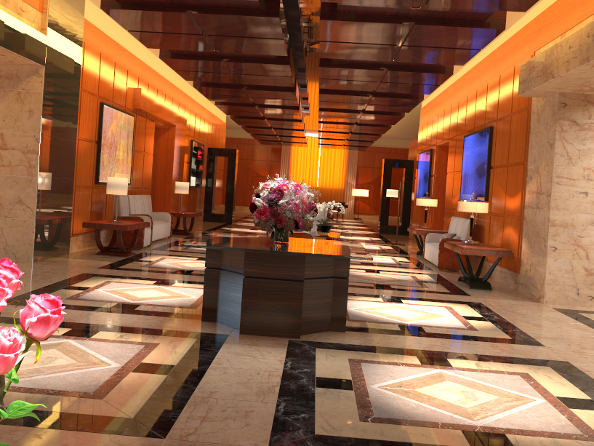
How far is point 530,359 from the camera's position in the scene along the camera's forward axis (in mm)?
5383

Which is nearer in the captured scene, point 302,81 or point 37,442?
point 37,442

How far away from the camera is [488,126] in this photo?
11.3 meters

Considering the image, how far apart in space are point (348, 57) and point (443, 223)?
26.3 feet

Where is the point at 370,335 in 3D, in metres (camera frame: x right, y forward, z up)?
(0.66, 5.82, -1.01)

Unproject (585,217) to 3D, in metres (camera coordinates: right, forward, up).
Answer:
(3.71, 8.37, 0.08)

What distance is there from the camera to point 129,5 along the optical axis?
760cm

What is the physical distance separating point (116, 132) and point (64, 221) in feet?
9.18

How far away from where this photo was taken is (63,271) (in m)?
8.32

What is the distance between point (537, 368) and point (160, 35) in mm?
6494

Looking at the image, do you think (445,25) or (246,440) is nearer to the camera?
(246,440)

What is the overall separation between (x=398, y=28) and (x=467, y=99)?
5.99 metres

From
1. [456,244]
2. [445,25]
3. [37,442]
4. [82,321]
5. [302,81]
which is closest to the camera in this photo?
[37,442]

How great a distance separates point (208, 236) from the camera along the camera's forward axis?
6.35 m

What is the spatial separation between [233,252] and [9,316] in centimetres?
201

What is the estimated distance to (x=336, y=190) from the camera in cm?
3290

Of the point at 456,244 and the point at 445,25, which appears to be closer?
the point at 445,25

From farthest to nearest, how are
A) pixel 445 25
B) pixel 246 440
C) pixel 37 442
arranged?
pixel 445 25 > pixel 246 440 > pixel 37 442

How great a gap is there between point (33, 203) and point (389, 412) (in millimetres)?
6761

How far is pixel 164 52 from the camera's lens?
10.5 meters

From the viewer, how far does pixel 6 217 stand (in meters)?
8.93

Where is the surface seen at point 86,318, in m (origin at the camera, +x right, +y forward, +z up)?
(-1.87, 5.70, -0.84)

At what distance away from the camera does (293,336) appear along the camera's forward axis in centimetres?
550
